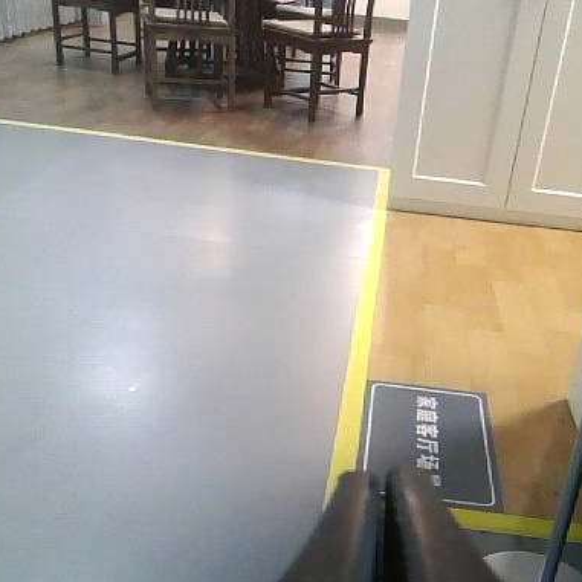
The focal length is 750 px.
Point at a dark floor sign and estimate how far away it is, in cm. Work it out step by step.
Location: (430, 428)
Edge pixels: (363, 437), (493, 452)
Span in pixels = sqrt((493 - 363)^2 + (452 - 437)^2) = 131 px
Real span: about 29.4 cm
Distance from the camera = focal length * real span / span in pixels = 750 * 29.4 / 131 = 168.3 cm
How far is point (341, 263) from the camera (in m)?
2.577
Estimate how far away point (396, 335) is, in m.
2.141
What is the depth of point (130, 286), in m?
2.270
